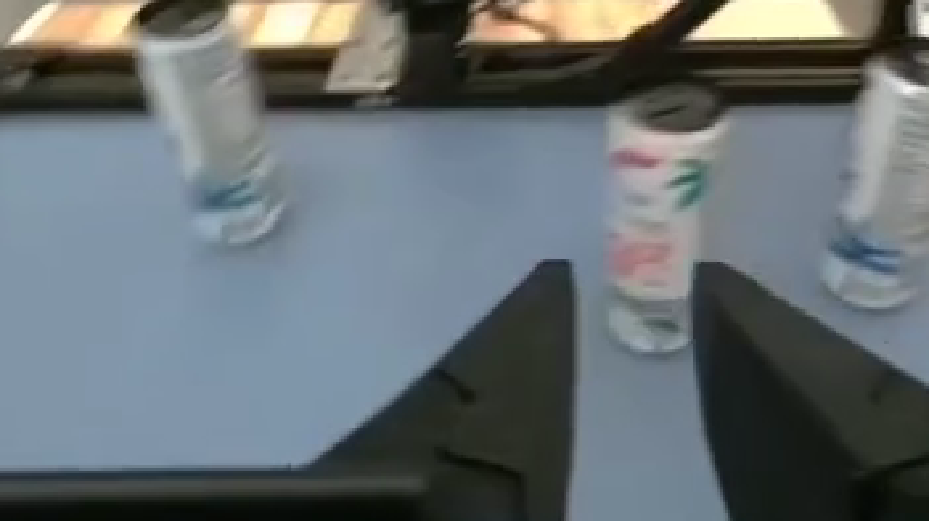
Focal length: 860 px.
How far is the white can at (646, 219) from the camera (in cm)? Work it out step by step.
Physical size ≈ 4.8 cm
Endpoints: (610, 219), (702, 219)
Size in the image = 702 - 610 = 92 px
Depth = focal length × physical size / size in the image = 860 × 4.8 / 92 = 44.9 cm
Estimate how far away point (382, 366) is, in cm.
49.7
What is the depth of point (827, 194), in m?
0.627
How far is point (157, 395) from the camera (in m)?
0.477
